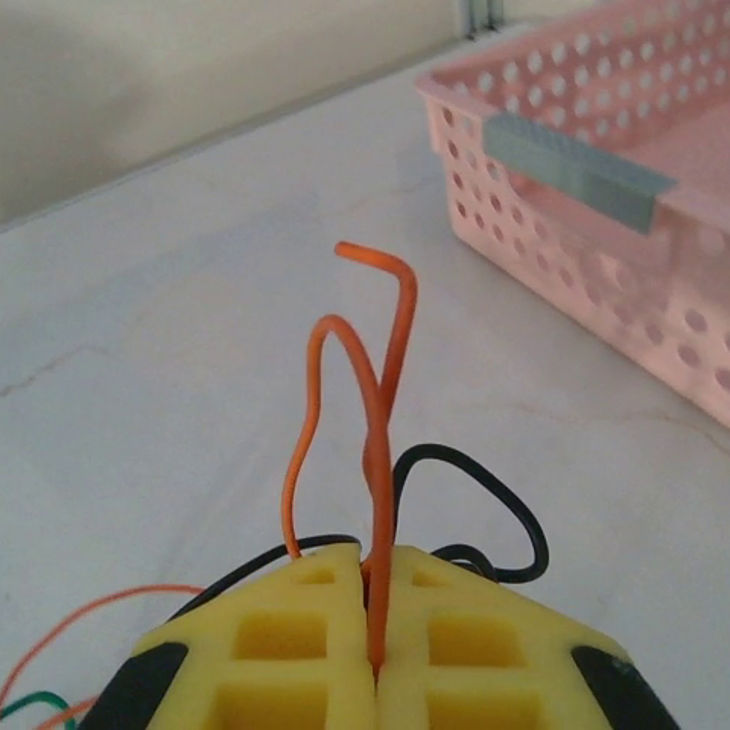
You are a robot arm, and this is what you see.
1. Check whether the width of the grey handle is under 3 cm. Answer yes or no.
Yes
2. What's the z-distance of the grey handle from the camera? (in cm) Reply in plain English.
The distance from the camera to the grey handle is 17.1 cm.
